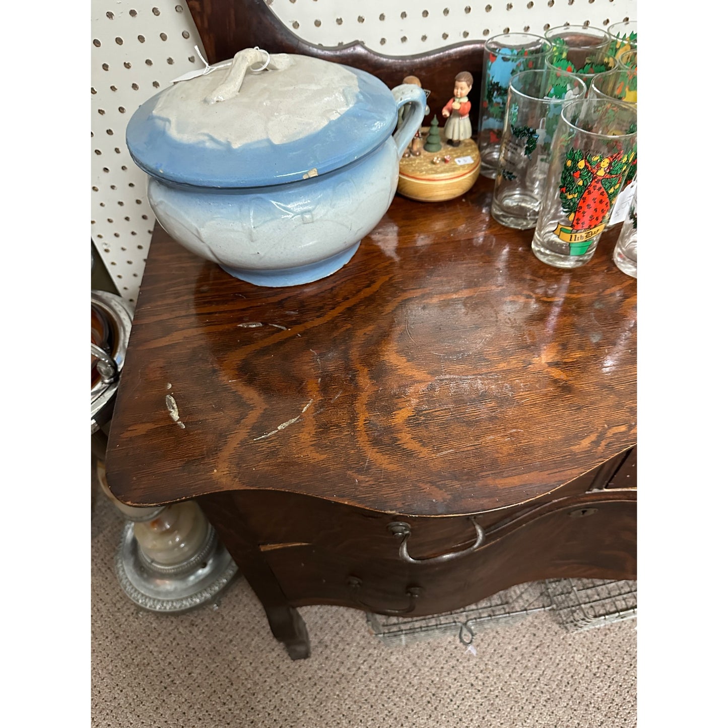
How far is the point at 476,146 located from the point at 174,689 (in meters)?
1.15

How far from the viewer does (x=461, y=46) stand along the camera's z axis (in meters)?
0.79

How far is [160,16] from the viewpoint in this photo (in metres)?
0.75

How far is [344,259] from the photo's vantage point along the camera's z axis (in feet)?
2.29

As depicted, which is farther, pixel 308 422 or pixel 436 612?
pixel 436 612

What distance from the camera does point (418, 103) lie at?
0.66 meters

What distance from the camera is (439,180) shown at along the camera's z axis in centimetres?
75

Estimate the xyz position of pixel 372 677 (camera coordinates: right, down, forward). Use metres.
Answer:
(0.02, 0.63, 1.07)

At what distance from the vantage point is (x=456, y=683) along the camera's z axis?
106cm

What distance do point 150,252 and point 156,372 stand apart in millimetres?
239

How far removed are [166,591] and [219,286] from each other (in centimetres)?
78

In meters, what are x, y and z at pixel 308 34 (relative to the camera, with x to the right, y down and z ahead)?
(-0.08, -0.48, 0.78)

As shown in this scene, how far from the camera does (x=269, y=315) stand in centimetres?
65

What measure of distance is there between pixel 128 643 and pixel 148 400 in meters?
0.82

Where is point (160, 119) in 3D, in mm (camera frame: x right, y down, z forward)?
(-216, -259, 564)

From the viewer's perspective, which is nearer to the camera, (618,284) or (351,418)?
(351,418)

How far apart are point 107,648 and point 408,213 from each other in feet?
3.50

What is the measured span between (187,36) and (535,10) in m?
0.51

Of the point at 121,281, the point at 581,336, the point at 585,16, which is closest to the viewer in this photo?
the point at 581,336

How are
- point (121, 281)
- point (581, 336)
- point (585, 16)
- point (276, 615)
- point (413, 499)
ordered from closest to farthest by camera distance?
point (413, 499), point (581, 336), point (585, 16), point (276, 615), point (121, 281)

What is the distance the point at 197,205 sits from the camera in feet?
1.81

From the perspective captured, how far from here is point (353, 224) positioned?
60cm

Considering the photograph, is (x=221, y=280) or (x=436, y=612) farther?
(x=436, y=612)
